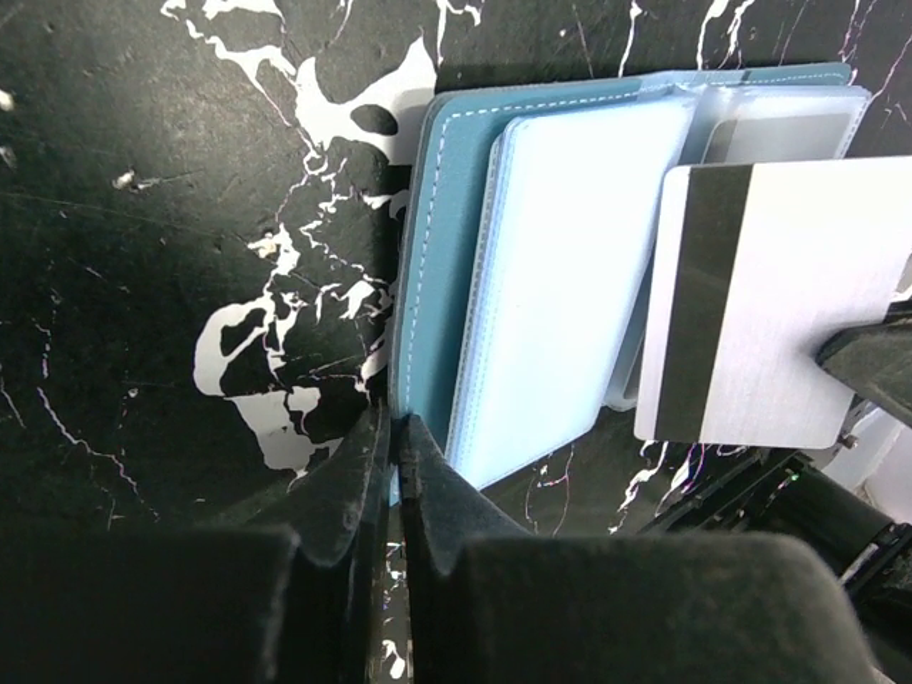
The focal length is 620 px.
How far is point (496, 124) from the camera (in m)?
0.110
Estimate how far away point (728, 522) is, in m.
0.368
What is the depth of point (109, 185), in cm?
9.0
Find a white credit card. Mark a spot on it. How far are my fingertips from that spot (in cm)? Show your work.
Where the fingertips would meet: at (392, 421), depth ~ 14.9 cm
White credit card: at (784, 235), depth ~ 14.2 cm
Forward = object depth - fingertip depth = 14.2 - 14.9 = -0.7 cm
Right of the fingertips ~ 9.1 cm
Down from the fingertips ~ -4.4 cm
Total distance = sqrt(forward**2 + right**2 + down**2) = sqrt((-0.7)**2 + 9.1**2 + (-4.4)**2) = 10.1 cm
